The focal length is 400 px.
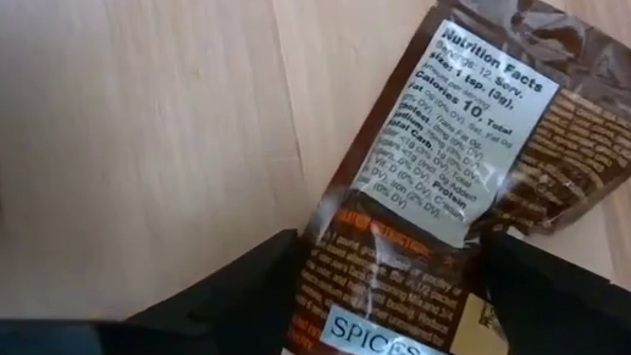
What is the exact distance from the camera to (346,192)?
102mm

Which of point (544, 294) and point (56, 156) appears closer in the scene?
point (544, 294)

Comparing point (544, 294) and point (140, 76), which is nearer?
point (544, 294)

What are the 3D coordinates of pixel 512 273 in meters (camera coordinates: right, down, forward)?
(0.044, 0.021, 0.084)

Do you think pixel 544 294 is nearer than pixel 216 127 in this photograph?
Yes

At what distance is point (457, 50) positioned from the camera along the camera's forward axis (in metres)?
0.11

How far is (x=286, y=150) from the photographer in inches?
4.41

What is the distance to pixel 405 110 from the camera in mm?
105

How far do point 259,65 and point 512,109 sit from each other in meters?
0.07

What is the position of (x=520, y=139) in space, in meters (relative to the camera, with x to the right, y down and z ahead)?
(0.055, -0.010, 0.102)

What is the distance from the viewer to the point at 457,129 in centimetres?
10.3

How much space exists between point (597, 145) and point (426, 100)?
4.8cm

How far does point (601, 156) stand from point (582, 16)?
0.05 meters

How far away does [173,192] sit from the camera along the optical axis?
0.361ft

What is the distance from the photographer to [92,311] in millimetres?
108

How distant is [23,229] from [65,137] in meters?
0.03

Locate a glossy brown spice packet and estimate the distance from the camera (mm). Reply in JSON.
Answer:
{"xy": [474, 177], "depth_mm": 100}

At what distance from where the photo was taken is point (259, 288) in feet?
0.25
